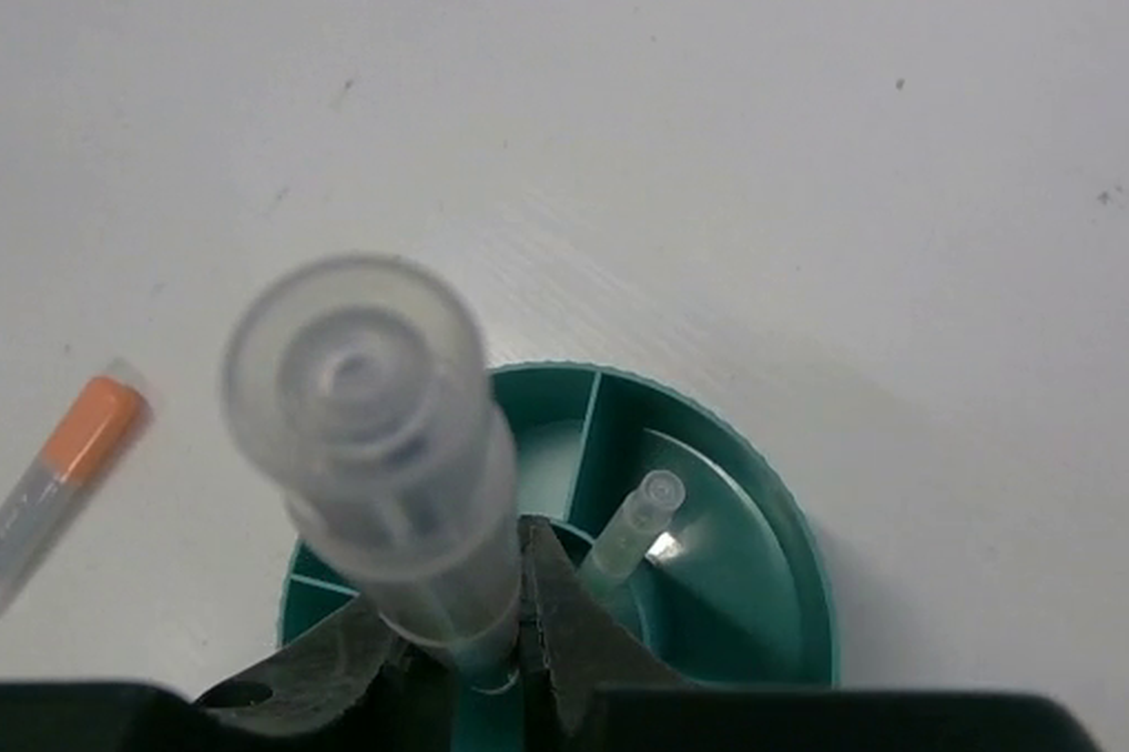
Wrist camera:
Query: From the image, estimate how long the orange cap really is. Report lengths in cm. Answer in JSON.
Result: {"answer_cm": 4.7}
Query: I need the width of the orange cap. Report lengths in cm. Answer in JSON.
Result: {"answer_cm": 2.3}
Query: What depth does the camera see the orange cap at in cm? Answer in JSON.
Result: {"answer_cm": 36.0}
